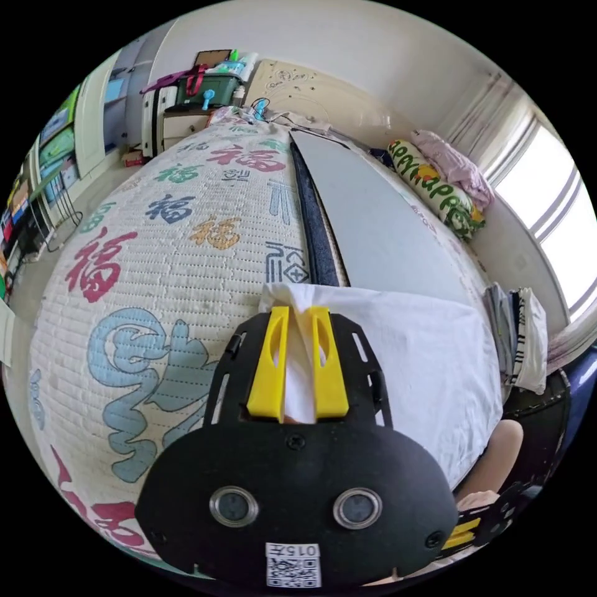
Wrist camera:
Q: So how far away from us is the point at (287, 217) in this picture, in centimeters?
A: 35.7 cm
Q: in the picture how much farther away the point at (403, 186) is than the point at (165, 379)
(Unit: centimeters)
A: 103.7 cm
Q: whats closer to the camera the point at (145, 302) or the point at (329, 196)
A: the point at (145, 302)
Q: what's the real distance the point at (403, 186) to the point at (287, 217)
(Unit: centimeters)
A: 152.7 cm
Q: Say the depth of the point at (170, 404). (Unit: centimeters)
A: 15.2 cm
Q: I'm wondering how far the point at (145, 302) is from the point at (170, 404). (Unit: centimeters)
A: 14.3 cm
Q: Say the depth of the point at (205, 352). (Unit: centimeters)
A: 19.5 cm
